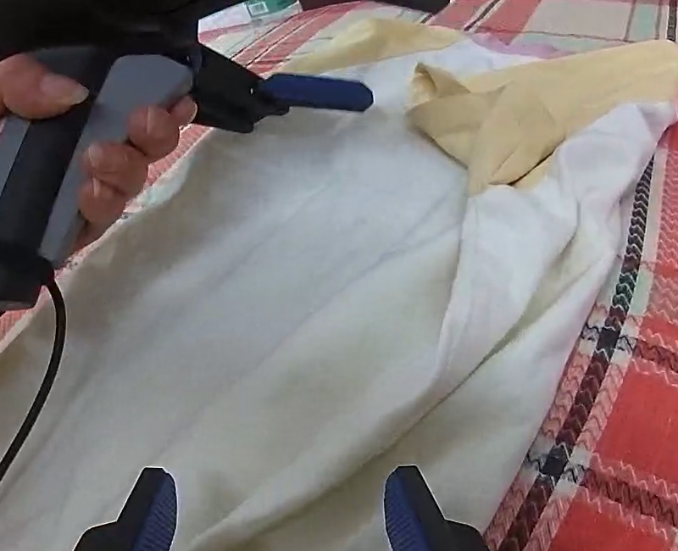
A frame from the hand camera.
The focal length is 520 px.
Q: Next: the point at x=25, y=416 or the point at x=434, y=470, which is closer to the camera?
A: The point at x=434, y=470 sits closer.
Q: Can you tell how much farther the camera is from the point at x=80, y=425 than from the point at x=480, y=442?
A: About 57 mm.
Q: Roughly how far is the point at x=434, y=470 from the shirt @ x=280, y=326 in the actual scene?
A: Close to 85 mm.
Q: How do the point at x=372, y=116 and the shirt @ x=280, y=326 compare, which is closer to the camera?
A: the shirt @ x=280, y=326
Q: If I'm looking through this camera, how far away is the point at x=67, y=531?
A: I'd say 157 mm.
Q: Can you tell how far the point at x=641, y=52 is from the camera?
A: Somewhere near 242 mm.
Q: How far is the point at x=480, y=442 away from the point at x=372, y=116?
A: My estimate is 186 mm.
